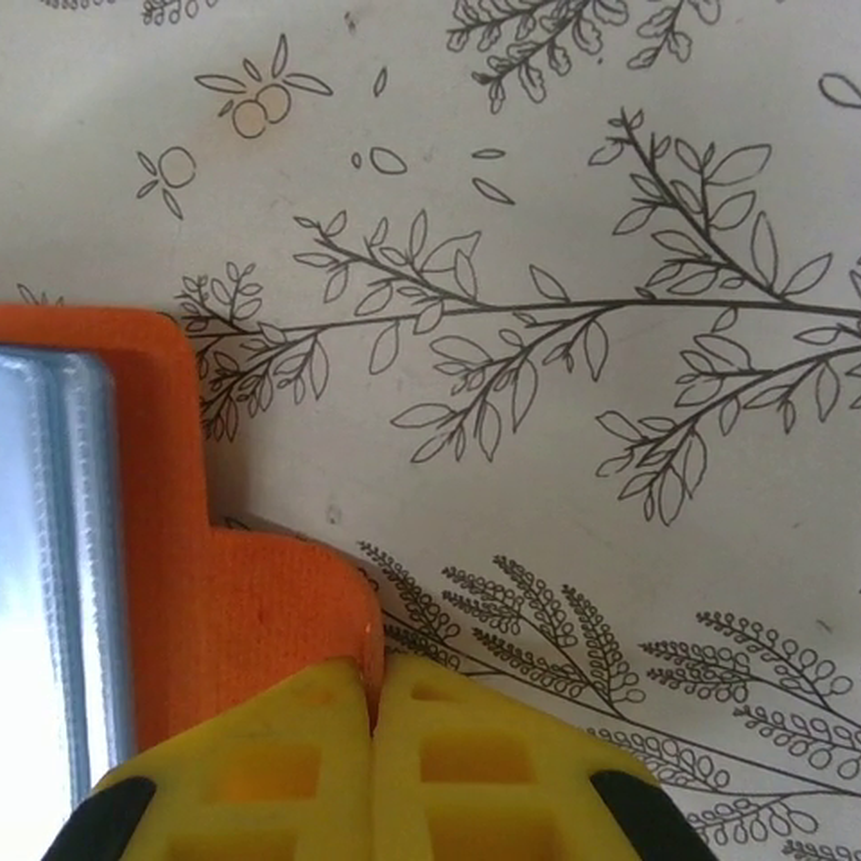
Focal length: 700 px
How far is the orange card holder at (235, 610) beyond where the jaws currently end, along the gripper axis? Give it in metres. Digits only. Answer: 0.010
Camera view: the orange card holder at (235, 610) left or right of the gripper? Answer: left
